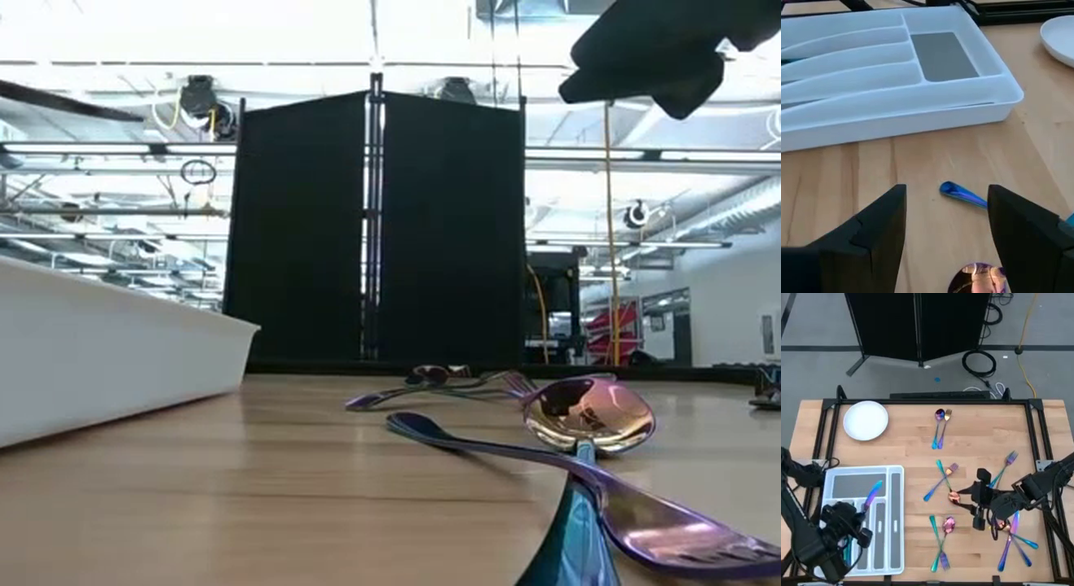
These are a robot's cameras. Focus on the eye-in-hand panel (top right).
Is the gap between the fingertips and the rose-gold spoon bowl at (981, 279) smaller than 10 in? yes
